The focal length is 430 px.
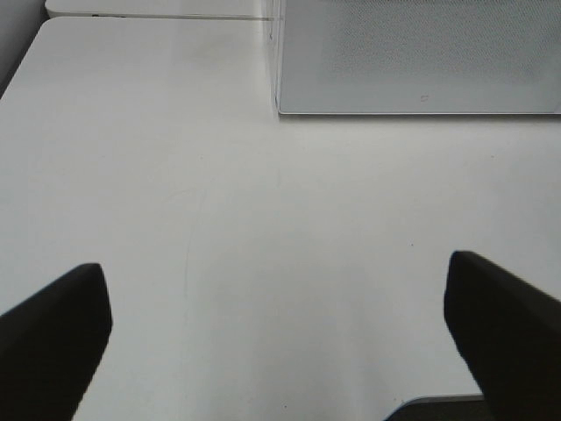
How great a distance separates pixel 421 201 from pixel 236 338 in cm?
24.4

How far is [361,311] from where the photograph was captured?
38.6 cm

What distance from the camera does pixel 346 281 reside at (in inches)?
15.92

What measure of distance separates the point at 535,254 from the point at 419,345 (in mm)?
163

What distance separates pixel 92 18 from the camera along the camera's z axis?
672 millimetres

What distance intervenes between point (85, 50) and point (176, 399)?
498 millimetres

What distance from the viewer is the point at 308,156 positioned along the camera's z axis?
19.88 inches

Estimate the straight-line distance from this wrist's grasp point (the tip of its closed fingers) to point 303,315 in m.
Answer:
0.272

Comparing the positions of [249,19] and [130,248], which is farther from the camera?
[249,19]

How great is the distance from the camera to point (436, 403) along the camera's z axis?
34.5 cm

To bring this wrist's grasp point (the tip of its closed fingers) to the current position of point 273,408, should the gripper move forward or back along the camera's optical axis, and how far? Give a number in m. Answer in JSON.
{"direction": "forward", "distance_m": 0.212}

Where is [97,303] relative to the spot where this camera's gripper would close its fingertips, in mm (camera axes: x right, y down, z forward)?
(-47, -3, -7)

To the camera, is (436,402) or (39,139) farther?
(39,139)

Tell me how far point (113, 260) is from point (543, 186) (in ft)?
1.525

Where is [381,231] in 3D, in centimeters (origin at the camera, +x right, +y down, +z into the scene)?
(10.5, 4.2, 44.2)

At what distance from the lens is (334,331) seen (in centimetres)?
37.4

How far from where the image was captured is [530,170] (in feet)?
1.663

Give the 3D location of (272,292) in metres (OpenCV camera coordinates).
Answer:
(-0.006, 0.092, 0.393)

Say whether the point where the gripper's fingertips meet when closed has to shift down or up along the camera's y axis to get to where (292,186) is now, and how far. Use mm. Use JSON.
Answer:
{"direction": "up", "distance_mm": 37}

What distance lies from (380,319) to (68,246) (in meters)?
0.297

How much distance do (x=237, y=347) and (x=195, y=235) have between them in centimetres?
12.0

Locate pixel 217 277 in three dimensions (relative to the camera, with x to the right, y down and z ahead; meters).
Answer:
(-0.056, 0.080, 0.400)

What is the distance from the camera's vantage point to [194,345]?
36.0 centimetres

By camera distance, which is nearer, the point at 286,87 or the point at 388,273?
the point at 388,273

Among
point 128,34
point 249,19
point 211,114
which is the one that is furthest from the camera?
point 249,19

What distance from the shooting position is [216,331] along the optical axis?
36.8cm

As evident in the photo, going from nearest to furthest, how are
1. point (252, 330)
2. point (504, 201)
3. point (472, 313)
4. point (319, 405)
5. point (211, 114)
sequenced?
point (472, 313), point (319, 405), point (252, 330), point (504, 201), point (211, 114)
